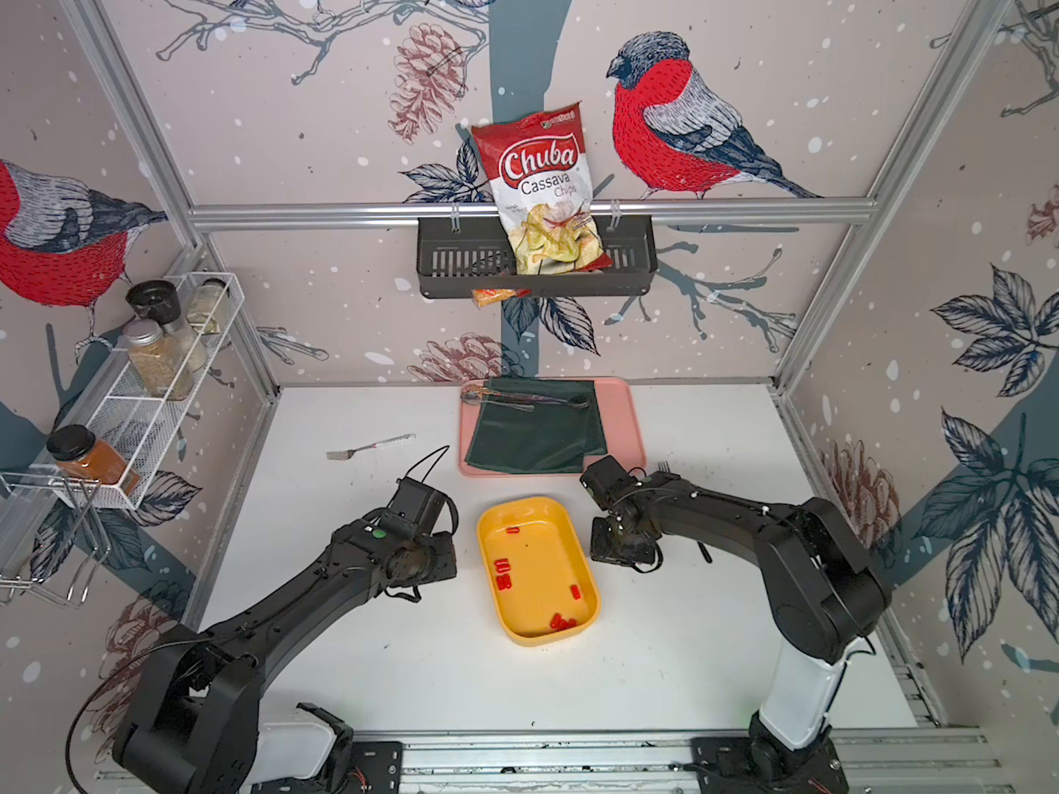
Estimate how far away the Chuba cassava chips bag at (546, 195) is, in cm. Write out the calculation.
Edges: (498, 206), (593, 184)
Real size ≈ 16.0 cm
Size in pixels = sqrt((593 - 498)^2 + (206 - 184)^2) = 98 px
Focal length ≈ 540 px
Depth = focal length * real size / size in pixels = 540 * 16.0 / 98 = 88.2 cm
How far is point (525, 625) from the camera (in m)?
0.874
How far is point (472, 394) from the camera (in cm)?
119.5
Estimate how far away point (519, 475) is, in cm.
107.3
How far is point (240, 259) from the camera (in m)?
1.031
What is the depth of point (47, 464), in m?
0.636
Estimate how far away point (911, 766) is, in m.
0.763
